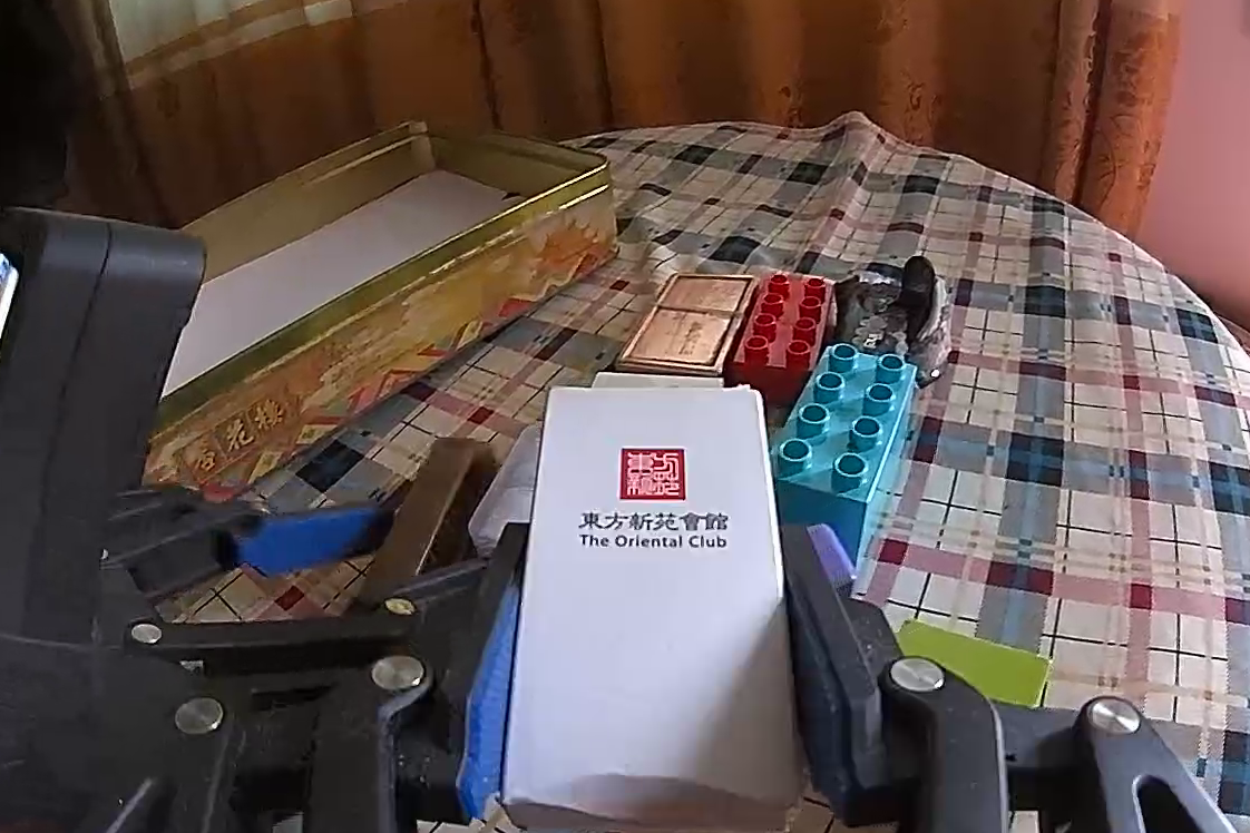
[request] Looking at this photo, what's the depth of the white card box at (654, 580)?
[reply] 0.099 meters
[request] Tell me the width of the white card box at (654, 580) in the real world.
[reply] 0.039 meters
